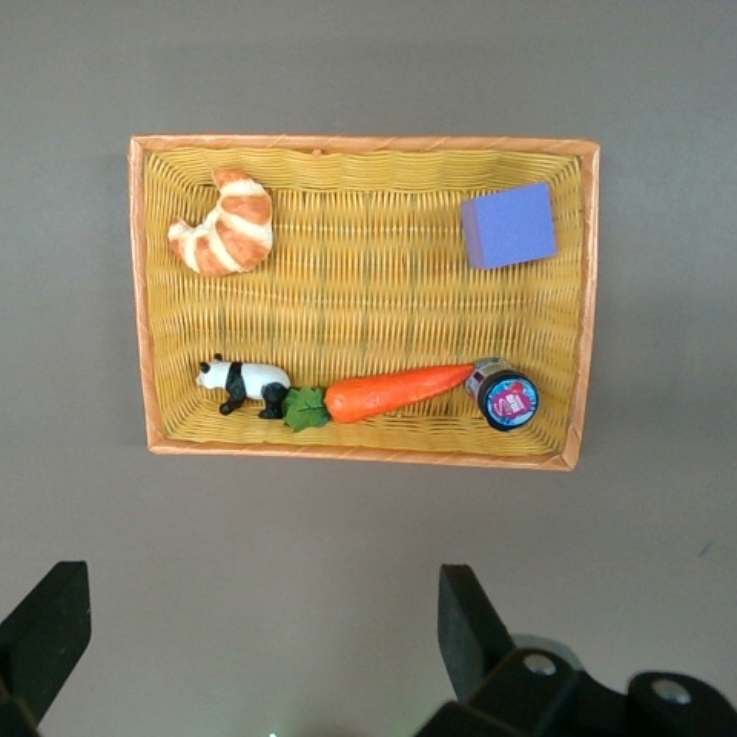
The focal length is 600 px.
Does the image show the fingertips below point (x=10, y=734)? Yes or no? no
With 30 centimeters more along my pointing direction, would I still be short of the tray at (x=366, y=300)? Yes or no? yes
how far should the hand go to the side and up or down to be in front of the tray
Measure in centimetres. right: 7.2 centimeters and up: 9.8 centimeters
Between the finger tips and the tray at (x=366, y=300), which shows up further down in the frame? the finger tips
